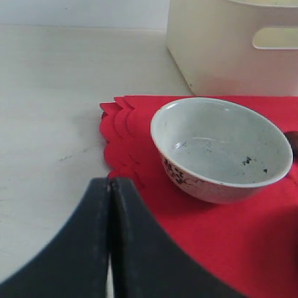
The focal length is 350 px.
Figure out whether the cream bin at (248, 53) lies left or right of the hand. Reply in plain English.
To line up with the cream bin at (248, 53), the gripper must shift right.

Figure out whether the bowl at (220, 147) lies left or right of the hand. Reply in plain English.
To line up with the bowl at (220, 147), the gripper must shift right.

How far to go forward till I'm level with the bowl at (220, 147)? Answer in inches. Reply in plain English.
Counting only the direction the gripper points, the bowl at (220, 147) is ahead of the jaw tips by 9.2 inches.

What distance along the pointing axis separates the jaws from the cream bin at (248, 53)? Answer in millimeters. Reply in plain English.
The gripper's remaining advance to be level with the cream bin at (248, 53) is 306 millimeters.

